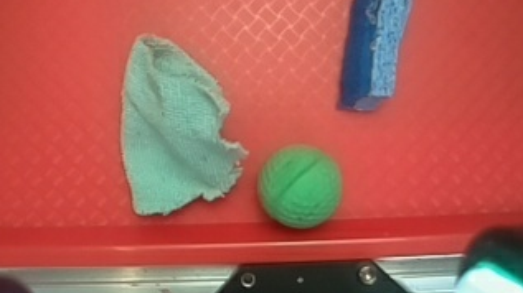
<question>To move the pale blue-green cloth at (174, 125) onto the spot where the teal dimpled ball at (299, 188) is, which way and how far in camera left/right, up/down and forward/back? (Unit: cm)</question>
<answer>right by 5.5, down by 2.9 and forward by 1.6</answer>
<question>Taking the pale blue-green cloth at (174, 125) as reference, does the blue sponge lie to the right or left of it in the picture?</question>
<answer>right</answer>
<question>Is the teal dimpled ball narrower than 2 centimeters or not? Yes or no?</question>
<answer>no</answer>
<question>In the image, going from the pale blue-green cloth at (174, 125) to the blue sponge, is the direction up or down?</question>
<answer>up</answer>
